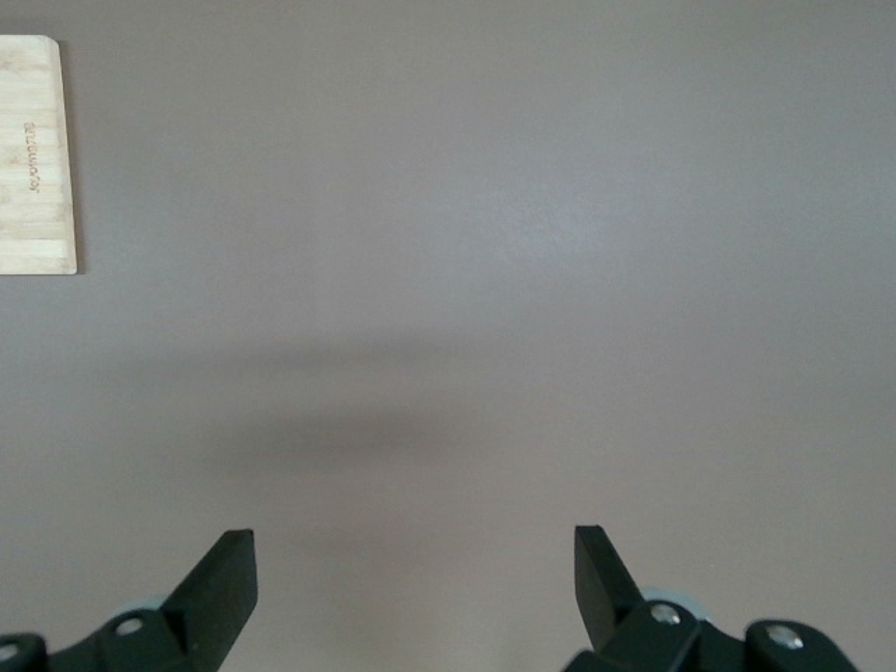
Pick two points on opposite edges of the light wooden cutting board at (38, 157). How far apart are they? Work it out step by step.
Real span: about 23.8 cm
Edge pixels: (38, 37), (38, 273)
Apparent span = 273 - 37 = 236 px
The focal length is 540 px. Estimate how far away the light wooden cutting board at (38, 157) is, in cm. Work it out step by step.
Depth = focal length * real span / apparent span = 540 * 23.8 / 236 = 54.5 cm
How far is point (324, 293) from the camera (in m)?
0.585
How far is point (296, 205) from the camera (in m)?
0.574
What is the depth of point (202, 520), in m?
0.614
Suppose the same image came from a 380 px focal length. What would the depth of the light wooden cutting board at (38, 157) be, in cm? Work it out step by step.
Depth = focal length * real span / apparent span = 380 * 23.8 / 236 = 38.3 cm
